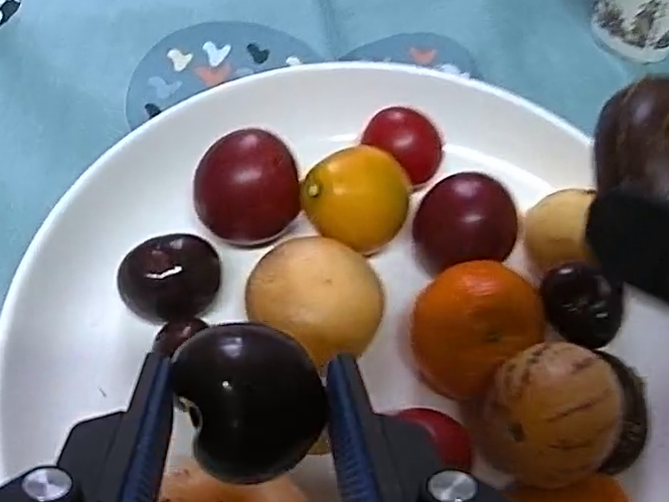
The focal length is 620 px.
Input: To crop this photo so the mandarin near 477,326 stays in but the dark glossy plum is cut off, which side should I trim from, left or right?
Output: left
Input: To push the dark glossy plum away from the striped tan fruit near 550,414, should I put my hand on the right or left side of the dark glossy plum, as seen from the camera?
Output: right
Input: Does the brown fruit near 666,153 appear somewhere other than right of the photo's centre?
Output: no
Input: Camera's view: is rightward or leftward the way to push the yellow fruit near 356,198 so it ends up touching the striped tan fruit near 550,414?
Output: rightward
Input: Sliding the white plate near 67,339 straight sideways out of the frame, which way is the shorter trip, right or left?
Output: left
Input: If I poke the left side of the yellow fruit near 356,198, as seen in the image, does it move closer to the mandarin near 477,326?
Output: yes
